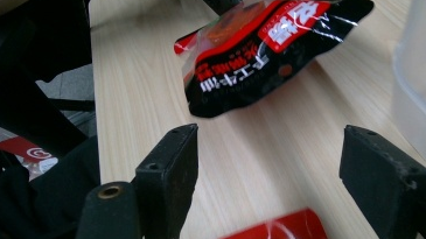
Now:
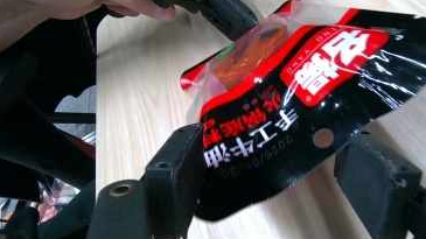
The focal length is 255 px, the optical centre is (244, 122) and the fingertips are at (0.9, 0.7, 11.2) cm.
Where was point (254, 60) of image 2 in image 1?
[237, 26]
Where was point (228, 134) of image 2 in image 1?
[218, 72]
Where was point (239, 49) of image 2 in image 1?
[226, 19]
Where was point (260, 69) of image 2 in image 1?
[243, 30]
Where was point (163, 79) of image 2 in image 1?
[158, 48]
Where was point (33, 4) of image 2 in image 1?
out of view
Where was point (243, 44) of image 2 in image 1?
[229, 15]
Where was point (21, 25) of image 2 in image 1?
out of view
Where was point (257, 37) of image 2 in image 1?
[240, 10]
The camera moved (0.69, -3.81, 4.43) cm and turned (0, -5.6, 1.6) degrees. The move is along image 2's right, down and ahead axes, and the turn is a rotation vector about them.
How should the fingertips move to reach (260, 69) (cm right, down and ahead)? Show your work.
Match in image 1: (243, 30)
Lens distortion: small
With the camera's turn undone = (243, 30) rotated by (0, 5.6, -1.6) degrees = (265, 29)
Parallax in y = 29 - 69 = -40 px
Pixels from centre = 29 - 122 = -93 px
Depth = (focal length · move down - pixels from centre · move ahead) / parallax = (255 · (-3.81) - (-93) · 4.43) / (-40) = (-971.55 - (-411.99)) / (-40) = -559.56 / (-40) = 14.0 cm
Right of the camera = (x - centre x) · depth / focal length = (260 - 244) · 14.0 / 255 = 0.9 cm
Down from the camera = (y - centre y) · depth / focal length = (69 - 122) · 14.0 / 255 = -2.9 cm
From the fingertips = (right, down, depth) - fingertips = (0.9, -2.9, 14.0) - (0.9, 0.7, 11.2) = (0.0, -3.6, 2.8) cm
If I closed now, would that point be between the fingertips? no
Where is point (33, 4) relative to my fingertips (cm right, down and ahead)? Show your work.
Match in image 1: out of view, so can't triangulate
Depth by eye ≈ 20.0 cm
Right of the camera ≈ -16.8 cm
Down from the camera ≈ -9.4 cm
From the fingertips = (right, down, depth) - fingertips = (-16.8, -9.4, 20.0) - (0.9, 0.7, 11.2) = (-17.7, -10.1, 8.8) cm
If I closed now, would that point be between the fingertips? no
